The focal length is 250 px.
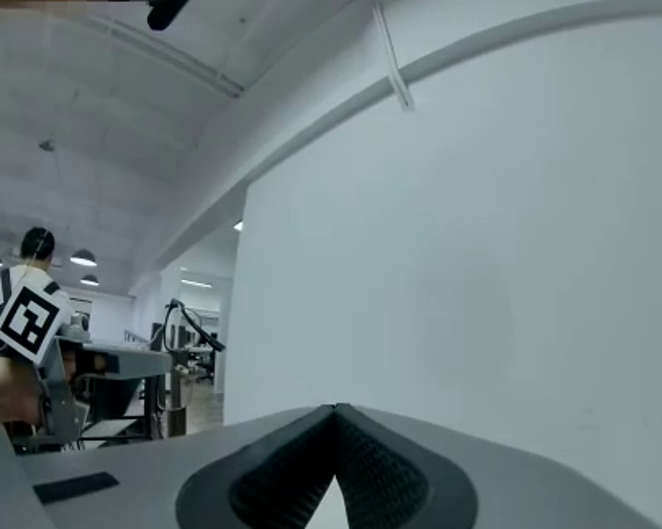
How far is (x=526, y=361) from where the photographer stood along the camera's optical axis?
386 mm

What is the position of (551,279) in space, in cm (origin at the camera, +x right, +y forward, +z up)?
(44.0, 39.4, -2.2)

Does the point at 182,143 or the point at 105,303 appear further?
the point at 105,303

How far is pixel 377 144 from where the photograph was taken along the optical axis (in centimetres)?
82.0

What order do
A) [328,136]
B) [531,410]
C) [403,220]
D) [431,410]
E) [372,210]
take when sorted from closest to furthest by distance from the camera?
1. [531,410]
2. [431,410]
3. [403,220]
4. [372,210]
5. [328,136]

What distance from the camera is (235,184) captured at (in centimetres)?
149.5

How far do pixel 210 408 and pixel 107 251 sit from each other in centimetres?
430.4

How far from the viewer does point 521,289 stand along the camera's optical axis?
1.414 ft

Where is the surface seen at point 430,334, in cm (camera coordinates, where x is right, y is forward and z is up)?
(23.4, 54.2, -16.4)

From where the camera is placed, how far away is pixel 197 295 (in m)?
4.613

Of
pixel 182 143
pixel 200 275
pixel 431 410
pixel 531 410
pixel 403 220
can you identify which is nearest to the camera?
pixel 531 410

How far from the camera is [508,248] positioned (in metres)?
0.468

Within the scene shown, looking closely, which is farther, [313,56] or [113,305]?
[113,305]

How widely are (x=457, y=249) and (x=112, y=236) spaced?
6.612 meters

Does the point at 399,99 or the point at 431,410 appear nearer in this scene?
the point at 431,410

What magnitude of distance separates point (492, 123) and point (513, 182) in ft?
0.651

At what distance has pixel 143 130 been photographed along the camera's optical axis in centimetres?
255.1

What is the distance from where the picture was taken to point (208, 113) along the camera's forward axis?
2.550m

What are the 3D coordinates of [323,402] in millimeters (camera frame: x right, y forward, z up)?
(-24, 700, -428)

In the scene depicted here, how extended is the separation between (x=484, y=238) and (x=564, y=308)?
22.9 centimetres

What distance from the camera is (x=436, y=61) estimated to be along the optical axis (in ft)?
2.284

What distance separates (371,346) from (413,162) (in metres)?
0.551

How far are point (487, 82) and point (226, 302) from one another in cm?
508.0
